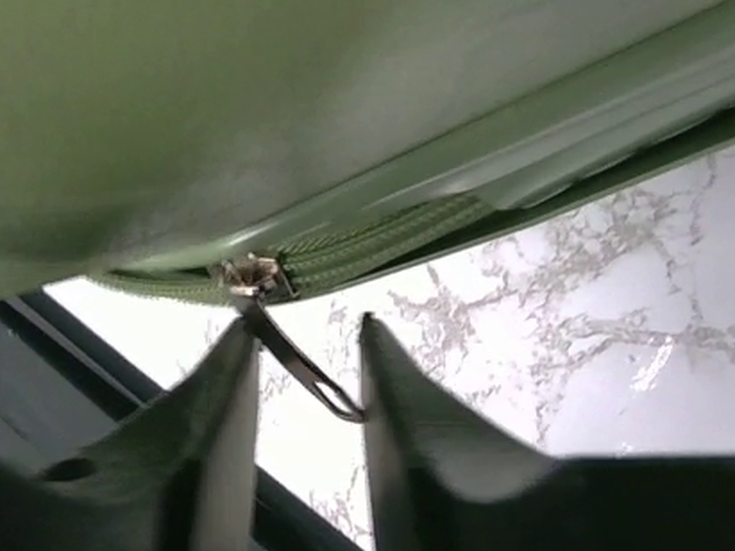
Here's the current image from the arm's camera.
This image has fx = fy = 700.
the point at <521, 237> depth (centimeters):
22.9
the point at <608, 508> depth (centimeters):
3.5
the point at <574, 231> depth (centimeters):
22.0
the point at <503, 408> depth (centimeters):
25.0
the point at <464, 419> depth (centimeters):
9.5
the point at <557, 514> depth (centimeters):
3.9
